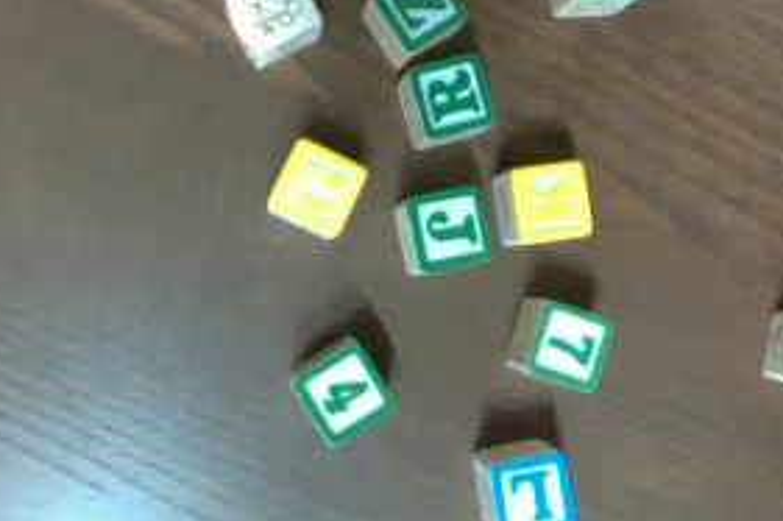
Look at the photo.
Looking at the picture, what's the actual width of the yellow cube at 321,179? -> Roughly 3.0cm
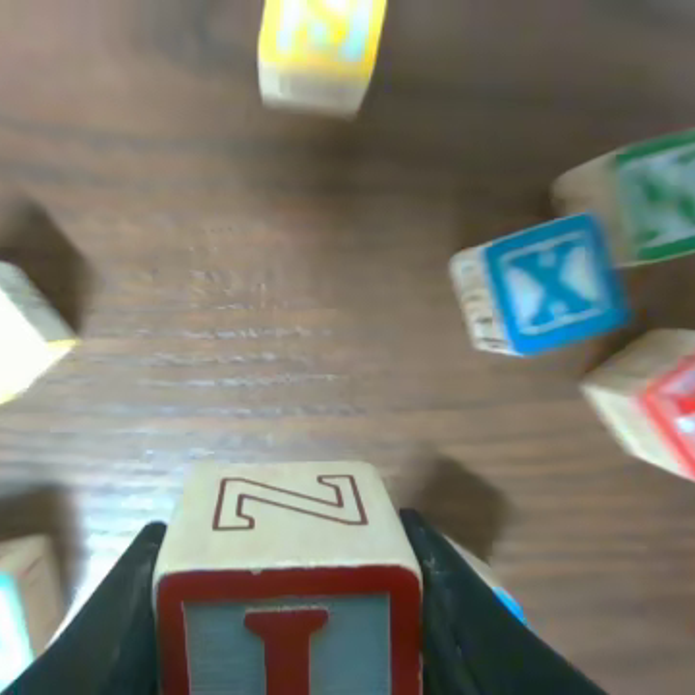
Looking at the picture, what's the actual width of the blue block at 556,288? -> Roughly 3.1cm
